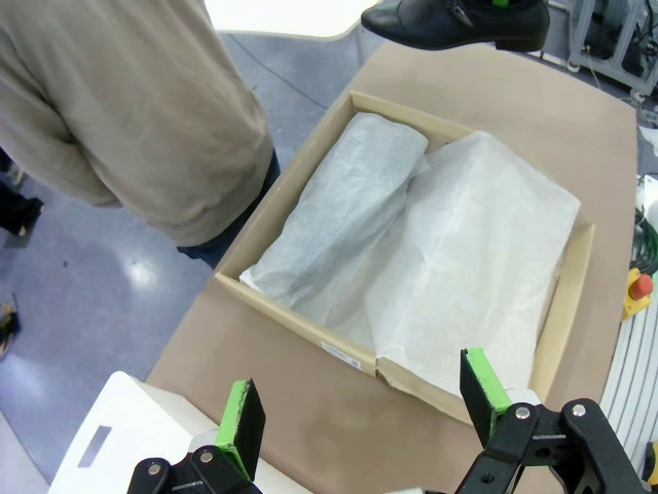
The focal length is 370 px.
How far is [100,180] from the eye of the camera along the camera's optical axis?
20.73 inches

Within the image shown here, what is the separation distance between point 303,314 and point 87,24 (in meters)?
0.485

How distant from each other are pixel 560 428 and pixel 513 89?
748 millimetres

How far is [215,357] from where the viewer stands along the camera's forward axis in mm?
507

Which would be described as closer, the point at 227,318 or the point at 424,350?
the point at 424,350

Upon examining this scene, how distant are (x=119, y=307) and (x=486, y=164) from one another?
1812 mm

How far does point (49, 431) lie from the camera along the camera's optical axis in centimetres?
145.3

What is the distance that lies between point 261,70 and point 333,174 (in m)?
1.928

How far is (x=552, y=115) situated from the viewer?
23.75 inches

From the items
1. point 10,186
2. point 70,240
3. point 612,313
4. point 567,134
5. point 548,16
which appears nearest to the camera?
point 548,16

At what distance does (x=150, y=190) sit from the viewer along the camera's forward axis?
570 millimetres

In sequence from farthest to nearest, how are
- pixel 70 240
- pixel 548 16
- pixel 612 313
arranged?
pixel 70 240
pixel 612 313
pixel 548 16

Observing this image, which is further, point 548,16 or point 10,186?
point 10,186

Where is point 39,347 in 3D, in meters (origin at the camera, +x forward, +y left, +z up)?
(1.670, 1.694, -0.551)

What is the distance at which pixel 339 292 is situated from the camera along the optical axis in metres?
0.521

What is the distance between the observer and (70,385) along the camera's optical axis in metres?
1.547

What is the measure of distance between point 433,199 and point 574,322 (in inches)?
10.93

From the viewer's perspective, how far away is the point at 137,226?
185.4 cm

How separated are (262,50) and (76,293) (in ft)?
6.177

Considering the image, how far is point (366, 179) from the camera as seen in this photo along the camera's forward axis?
1.592 ft

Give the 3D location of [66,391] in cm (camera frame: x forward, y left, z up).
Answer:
(153.4, 138.9, -73.1)

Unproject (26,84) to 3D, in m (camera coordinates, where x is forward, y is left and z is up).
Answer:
(0.320, 0.379, 0.210)

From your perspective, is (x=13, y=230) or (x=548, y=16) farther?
(x=13, y=230)
